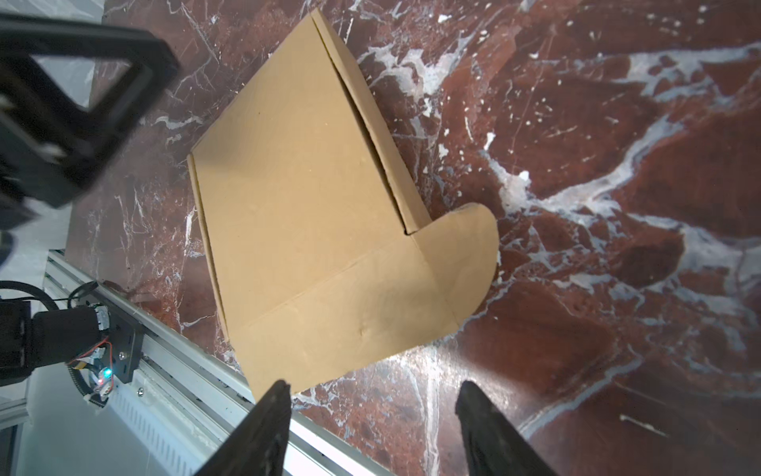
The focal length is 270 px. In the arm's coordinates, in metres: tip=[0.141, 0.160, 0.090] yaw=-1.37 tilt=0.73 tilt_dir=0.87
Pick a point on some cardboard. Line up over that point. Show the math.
Cardboard: pixel (345, 280)
Where the gripper would land: (438, 336)
Gap right in the picture ≈ -0.037 m
Gap up in the picture ≈ 0.035 m
Picture right, in the arm's axes = (cos(yaw), sin(yaw)) = (cos(-1.37), sin(-1.37)) = (0.199, -0.980)
Picture up, in the arm's axes = (-sin(yaw), cos(yaw)) = (0.980, 0.199)
Move = gap right * picture right + gap up * picture up = -0.037 * (0.199, -0.980) + 0.035 * (0.980, 0.199) = (0.027, 0.043) m
New position = tip + move = (0.141, 0.160) + (0.027, 0.043) = (0.168, 0.203) m
Distance to move = sqrt(0.027^2 + 0.043^2) = 0.051 m
Lined up already (within 0.02 m)? 0.051 >= 0.02, so no
